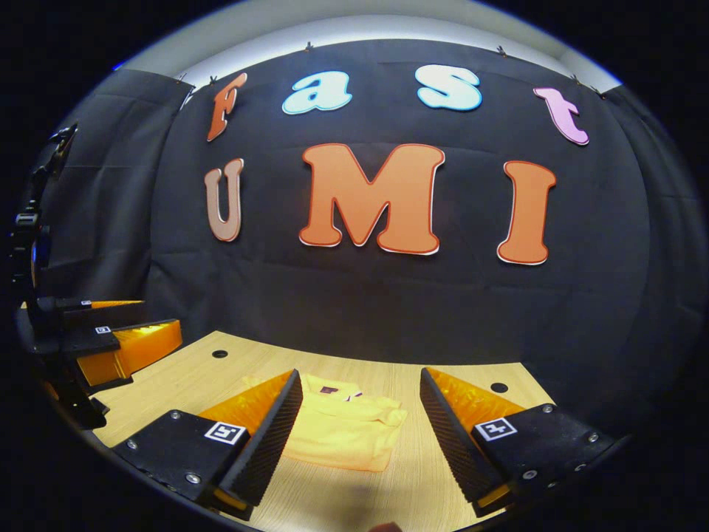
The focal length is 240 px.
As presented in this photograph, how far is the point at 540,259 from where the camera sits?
47.7 cm

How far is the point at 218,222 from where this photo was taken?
652mm

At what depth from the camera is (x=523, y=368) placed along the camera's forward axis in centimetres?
51.6

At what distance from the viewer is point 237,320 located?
723mm

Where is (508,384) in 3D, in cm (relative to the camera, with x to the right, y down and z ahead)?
(41.1, 35.3, 45.3)

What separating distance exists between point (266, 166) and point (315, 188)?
0.588 ft

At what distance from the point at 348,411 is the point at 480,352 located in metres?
0.424

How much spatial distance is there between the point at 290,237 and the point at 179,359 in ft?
1.756

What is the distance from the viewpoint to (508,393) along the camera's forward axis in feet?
1.359

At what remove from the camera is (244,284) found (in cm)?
68.3

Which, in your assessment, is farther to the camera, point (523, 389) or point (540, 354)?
point (540, 354)

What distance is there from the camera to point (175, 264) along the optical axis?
2.237 ft

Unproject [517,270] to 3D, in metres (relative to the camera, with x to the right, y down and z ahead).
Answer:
(0.417, 0.008, 0.503)

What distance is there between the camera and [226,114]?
571mm

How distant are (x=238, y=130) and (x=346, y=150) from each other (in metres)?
0.391

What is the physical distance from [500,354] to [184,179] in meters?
1.248

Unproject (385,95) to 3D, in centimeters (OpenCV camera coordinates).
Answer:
(8.3, -51.8, 47.2)

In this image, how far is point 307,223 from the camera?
59.2 centimetres

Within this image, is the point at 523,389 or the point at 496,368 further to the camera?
the point at 496,368

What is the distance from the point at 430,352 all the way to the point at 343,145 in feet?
2.212

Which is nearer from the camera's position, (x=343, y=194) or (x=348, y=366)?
(x=343, y=194)
